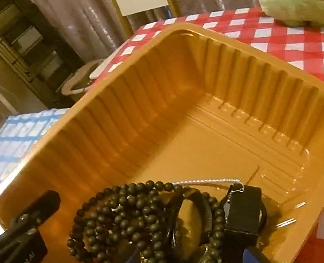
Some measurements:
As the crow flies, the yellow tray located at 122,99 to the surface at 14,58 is 190cm.
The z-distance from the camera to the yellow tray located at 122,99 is 28cm.
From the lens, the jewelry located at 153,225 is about 21cm away.
